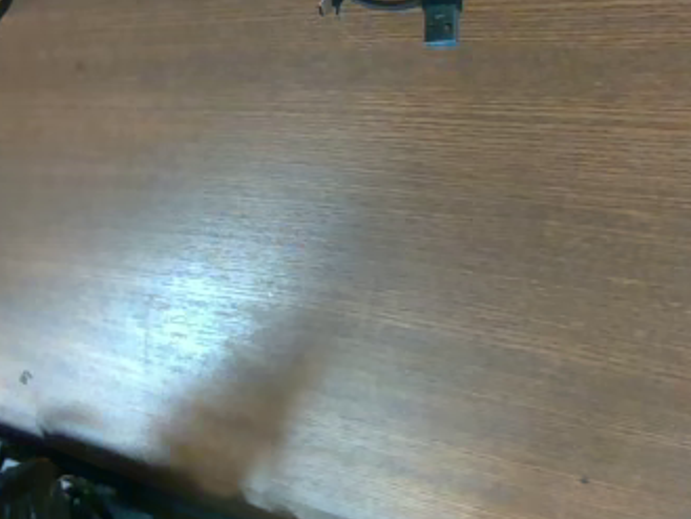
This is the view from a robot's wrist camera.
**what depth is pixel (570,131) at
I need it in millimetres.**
About 268 mm

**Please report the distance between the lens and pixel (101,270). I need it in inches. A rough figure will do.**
About 18 in

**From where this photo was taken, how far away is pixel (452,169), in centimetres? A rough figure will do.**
About 30 cm

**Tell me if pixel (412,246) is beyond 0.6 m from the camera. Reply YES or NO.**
NO

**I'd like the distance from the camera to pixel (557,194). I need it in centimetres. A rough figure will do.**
About 28 cm

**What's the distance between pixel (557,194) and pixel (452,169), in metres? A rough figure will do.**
About 0.05 m

